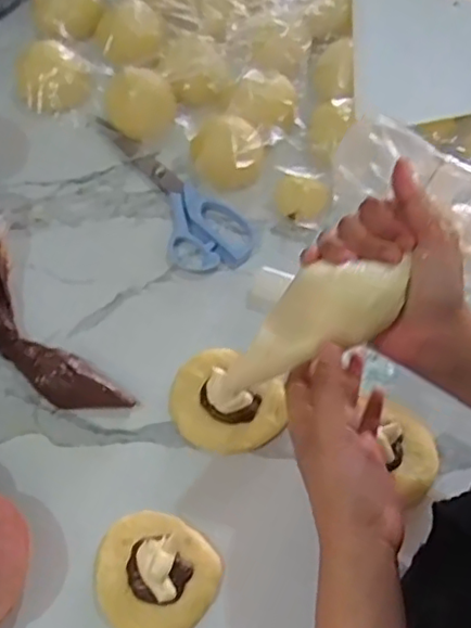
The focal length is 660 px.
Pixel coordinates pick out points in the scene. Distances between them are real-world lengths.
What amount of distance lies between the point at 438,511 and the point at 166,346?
0.265 metres

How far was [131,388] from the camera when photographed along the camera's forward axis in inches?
20.26

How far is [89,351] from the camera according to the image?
0.528 meters

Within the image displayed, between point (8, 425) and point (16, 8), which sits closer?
point (8, 425)

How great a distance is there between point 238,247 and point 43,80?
0.229m

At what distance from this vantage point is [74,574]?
449mm

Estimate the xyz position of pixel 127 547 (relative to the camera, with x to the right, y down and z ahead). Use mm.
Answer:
(-75, 162, 445)

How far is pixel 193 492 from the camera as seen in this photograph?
0.472m

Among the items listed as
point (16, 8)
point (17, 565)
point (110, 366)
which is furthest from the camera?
point (16, 8)

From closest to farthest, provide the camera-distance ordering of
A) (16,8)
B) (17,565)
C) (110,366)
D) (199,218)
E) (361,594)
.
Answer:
(361,594) → (17,565) → (110,366) → (199,218) → (16,8)

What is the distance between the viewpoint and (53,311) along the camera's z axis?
540mm

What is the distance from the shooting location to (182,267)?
1.860ft

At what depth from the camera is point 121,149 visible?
0.618m

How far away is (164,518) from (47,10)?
49.2 cm

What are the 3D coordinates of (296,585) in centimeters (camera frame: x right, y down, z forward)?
(4.4, 19.4, 45.6)

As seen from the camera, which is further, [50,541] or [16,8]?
[16,8]

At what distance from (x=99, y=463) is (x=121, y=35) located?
0.387 meters

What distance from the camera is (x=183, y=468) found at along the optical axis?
0.482 metres

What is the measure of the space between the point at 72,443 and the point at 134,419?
0.162 ft

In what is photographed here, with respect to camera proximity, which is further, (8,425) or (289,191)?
(289,191)

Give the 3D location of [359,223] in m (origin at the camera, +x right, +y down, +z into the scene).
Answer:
(0.070, -0.050, 0.386)

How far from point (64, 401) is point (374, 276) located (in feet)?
0.845

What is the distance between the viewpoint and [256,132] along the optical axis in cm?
59.7
